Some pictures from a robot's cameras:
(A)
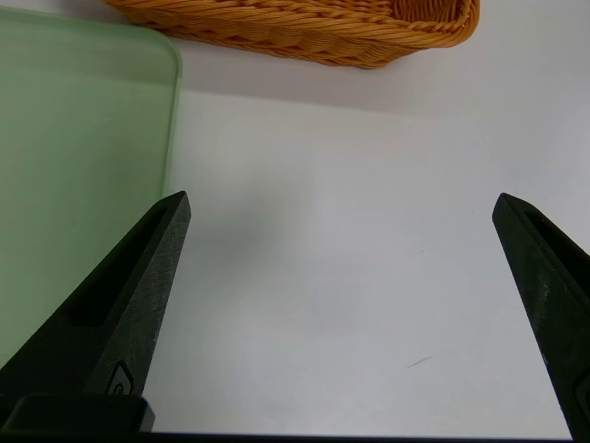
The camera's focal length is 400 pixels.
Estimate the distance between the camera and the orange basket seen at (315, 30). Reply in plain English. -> I'd estimate 26.0 cm.
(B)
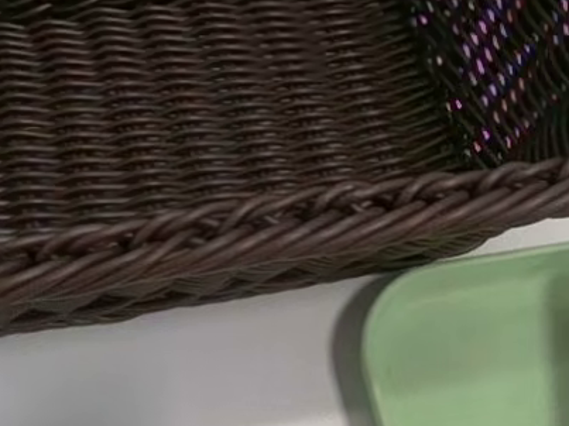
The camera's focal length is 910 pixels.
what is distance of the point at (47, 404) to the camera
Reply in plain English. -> Depth: 29.4 cm.
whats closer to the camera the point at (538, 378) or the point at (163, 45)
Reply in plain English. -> Should be the point at (538, 378).
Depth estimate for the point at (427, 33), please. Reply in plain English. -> I'd estimate 37.2 cm.
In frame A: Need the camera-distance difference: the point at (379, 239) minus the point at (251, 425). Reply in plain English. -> 4.5 cm, approximately.
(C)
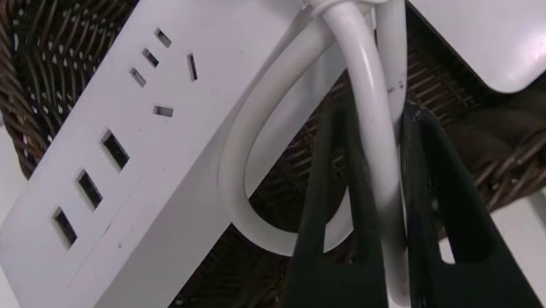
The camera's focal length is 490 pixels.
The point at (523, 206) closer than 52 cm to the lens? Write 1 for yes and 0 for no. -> 1
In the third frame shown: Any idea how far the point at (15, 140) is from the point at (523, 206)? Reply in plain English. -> approx 26.3 cm
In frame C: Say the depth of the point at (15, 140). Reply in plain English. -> It's 24.6 cm away.
